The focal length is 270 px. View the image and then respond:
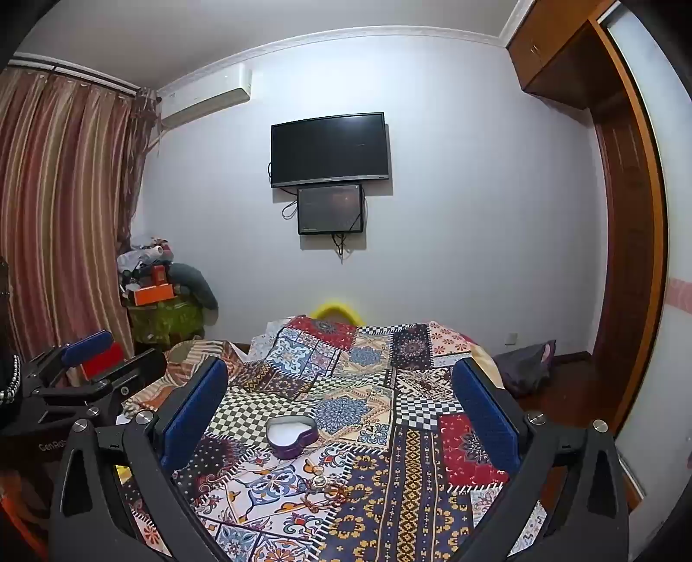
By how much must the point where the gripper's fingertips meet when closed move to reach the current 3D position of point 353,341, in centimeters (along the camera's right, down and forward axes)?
(6.0, 17.0, 85.1)

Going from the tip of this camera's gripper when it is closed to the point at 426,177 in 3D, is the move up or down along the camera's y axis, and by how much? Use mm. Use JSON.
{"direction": "up", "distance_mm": 682}

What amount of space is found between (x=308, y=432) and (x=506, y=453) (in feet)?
1.434

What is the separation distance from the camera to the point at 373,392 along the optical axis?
574 millimetres

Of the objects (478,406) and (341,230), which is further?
(341,230)

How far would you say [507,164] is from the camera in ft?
4.325

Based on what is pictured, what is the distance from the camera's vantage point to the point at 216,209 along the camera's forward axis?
1.714 metres

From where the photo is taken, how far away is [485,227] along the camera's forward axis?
1432mm

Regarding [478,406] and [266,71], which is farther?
[266,71]

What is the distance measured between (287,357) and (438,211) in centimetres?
121.3

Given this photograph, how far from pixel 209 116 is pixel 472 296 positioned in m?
2.301

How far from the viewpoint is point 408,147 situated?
1429 millimetres

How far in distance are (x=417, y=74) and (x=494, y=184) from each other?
2.928 feet

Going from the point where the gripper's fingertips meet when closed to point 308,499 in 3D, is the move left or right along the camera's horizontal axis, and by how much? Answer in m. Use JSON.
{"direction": "left", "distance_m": 0.039}

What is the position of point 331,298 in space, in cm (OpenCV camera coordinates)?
(-3.7, 8.0, 169.1)

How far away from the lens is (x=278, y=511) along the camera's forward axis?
0.241m

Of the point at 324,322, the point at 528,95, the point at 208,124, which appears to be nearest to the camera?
the point at 324,322

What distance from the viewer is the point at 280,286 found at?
1.734m

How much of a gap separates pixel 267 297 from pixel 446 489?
1632 mm

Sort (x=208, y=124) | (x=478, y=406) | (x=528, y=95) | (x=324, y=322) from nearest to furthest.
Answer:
(x=478, y=406)
(x=324, y=322)
(x=528, y=95)
(x=208, y=124)

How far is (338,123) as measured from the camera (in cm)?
140.6

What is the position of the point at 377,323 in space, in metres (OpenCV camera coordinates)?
(0.255, 0.239, 1.669)

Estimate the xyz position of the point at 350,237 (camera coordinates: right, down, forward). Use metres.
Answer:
(0.084, -0.288, 1.598)

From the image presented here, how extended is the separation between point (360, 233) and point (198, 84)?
5.755ft

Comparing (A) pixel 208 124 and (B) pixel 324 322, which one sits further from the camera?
(A) pixel 208 124

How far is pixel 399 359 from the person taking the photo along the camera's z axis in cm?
85.6

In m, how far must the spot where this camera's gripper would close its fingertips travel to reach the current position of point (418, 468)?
0.328
